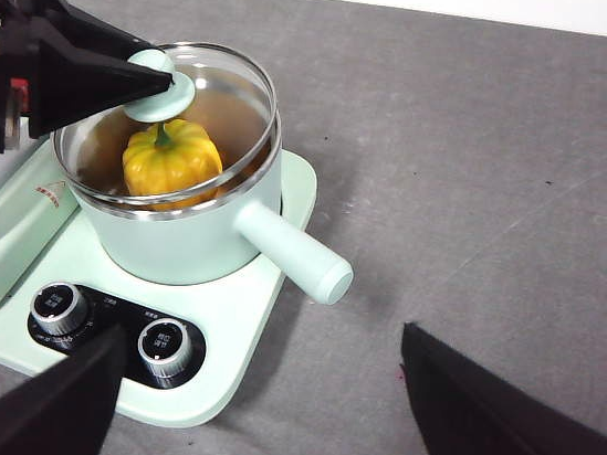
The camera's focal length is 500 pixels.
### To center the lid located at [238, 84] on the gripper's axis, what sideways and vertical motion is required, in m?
left: 0.018 metres, up: 0.033 metres

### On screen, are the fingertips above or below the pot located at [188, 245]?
below

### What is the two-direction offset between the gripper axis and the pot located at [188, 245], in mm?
left: 50 millimetres, down: 64 millimetres

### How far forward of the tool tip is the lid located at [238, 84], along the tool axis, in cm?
~28.9 centimetres

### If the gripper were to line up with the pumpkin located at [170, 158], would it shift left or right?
left

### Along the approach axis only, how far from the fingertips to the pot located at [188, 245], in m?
~0.202 metres

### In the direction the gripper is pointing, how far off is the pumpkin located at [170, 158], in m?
~0.272 metres

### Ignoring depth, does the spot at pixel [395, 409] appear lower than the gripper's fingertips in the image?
yes

